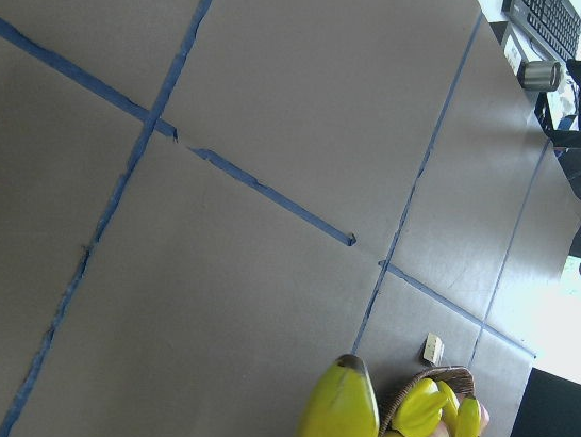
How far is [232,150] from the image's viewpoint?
1.450 feet

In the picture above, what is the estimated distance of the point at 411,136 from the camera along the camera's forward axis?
649 millimetres

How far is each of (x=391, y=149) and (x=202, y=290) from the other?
30.9 centimetres

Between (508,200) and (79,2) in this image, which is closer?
(79,2)

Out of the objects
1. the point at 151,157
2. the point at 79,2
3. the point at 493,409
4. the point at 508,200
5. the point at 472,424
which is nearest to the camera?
the point at 79,2

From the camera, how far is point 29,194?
32.5cm

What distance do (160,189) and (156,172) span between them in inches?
0.56

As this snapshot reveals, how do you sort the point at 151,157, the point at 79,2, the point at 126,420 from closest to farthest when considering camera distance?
1. the point at 79,2
2. the point at 151,157
3. the point at 126,420

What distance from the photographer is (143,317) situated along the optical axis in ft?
1.334

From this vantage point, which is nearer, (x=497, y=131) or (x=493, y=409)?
(x=497, y=131)

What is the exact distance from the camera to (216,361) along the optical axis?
475mm

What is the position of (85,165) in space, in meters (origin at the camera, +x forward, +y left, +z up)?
(0.349, 0.146, 0.038)

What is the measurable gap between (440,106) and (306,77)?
0.272 metres

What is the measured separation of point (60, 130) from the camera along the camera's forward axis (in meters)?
0.332

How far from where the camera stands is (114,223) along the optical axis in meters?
0.373

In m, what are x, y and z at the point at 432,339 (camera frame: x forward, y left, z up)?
(0.799, -0.226, -0.193)

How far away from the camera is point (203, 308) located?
451mm

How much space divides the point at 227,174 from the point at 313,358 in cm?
26.2

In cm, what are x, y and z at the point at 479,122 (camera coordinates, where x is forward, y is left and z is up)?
(78.3, -29.5, 15.1)

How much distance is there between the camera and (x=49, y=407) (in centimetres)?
36.3

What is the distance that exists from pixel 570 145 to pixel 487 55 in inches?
18.73

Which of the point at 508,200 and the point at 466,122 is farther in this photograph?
the point at 508,200

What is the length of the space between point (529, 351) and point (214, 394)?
0.960m
